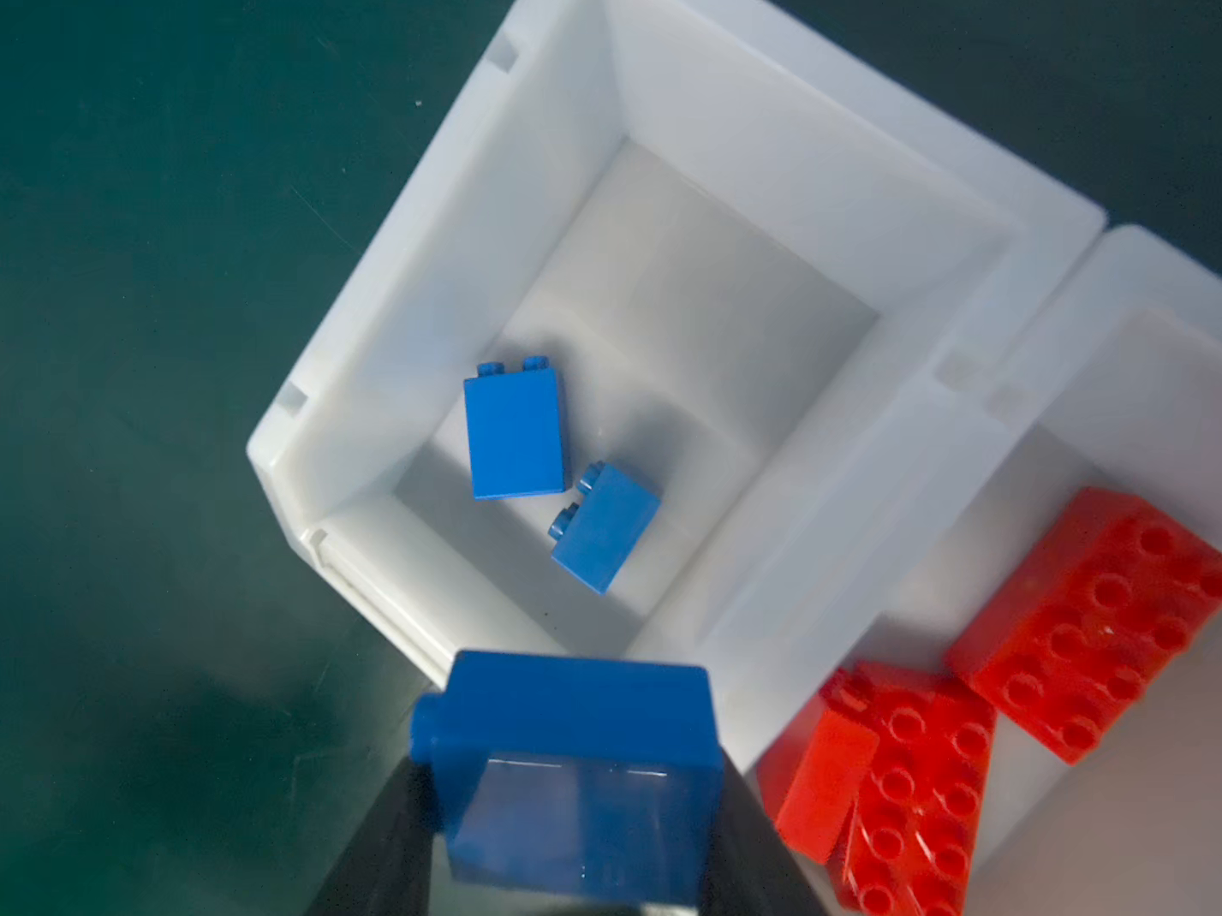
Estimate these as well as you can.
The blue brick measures 4.0cm across.
